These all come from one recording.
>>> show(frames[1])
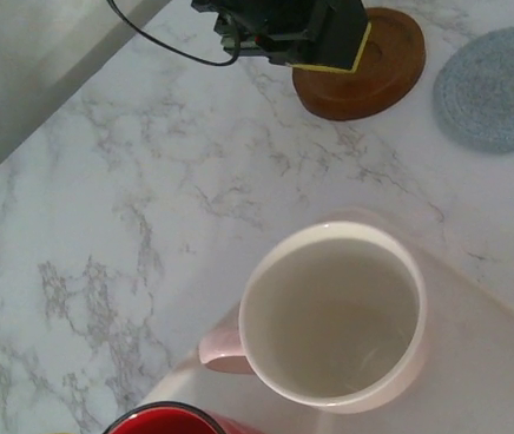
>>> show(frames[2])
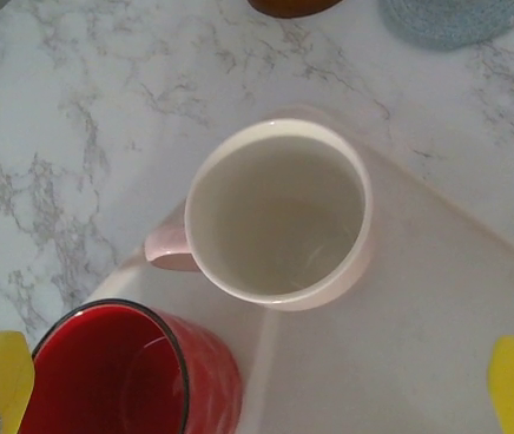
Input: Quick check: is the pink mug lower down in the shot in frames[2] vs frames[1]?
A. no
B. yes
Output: A.
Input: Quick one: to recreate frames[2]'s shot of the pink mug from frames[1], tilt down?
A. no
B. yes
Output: B.
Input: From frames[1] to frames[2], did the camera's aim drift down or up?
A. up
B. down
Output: B.
